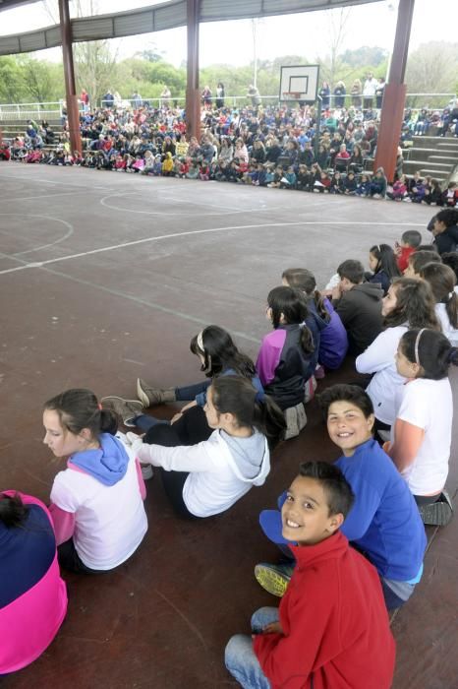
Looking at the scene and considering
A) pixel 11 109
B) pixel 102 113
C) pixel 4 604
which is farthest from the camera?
pixel 11 109

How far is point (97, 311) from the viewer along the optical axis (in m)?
4.74

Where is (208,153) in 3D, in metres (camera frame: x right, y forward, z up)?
(-0.68, 16.50, 6.41)

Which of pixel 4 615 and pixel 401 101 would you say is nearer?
pixel 4 615

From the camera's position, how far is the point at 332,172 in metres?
14.5

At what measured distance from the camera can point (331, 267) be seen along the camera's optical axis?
6.34 m

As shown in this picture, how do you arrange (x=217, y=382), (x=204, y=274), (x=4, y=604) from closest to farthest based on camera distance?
1. (x=4, y=604)
2. (x=217, y=382)
3. (x=204, y=274)

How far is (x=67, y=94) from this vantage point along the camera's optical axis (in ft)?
66.0

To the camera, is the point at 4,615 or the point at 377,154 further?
the point at 377,154

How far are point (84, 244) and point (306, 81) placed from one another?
40.6 feet

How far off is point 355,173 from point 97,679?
45.0 feet

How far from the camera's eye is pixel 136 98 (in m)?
26.2

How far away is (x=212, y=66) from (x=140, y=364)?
55.5 meters

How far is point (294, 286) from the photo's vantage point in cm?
327

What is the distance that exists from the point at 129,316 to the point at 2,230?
442 centimetres

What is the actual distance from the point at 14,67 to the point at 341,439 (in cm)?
4839

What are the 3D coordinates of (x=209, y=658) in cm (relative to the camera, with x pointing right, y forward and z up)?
(-7, 171, -109)

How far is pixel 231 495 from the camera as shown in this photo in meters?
2.11

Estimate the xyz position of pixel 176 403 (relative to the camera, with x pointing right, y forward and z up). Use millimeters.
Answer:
(-352, 3299, -392)

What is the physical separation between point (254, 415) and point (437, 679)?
108cm

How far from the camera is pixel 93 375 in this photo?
11.7 feet

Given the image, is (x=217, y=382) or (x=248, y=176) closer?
(x=217, y=382)

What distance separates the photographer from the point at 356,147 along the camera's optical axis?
14.5m
